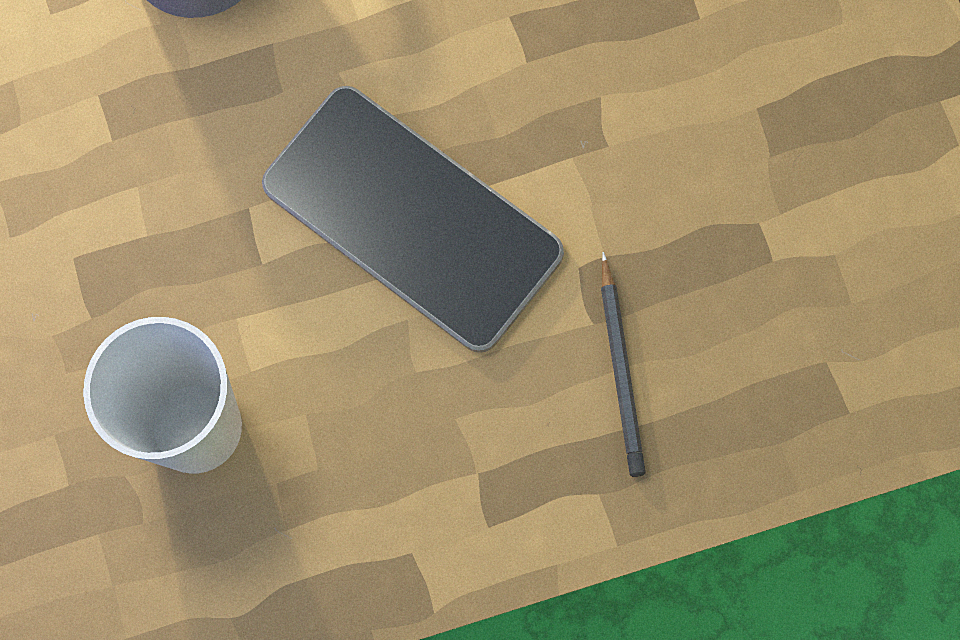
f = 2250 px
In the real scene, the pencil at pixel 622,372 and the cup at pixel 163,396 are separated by 23 cm, point to point.
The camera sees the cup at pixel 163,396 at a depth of 115 cm.
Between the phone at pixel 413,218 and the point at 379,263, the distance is 3 cm.
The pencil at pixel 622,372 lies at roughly 114 cm from the camera.
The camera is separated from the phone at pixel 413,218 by 116 cm.
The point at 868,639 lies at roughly 178 cm from the camera.
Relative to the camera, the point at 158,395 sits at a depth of 115 cm.
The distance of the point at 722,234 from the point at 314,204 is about 21 cm.
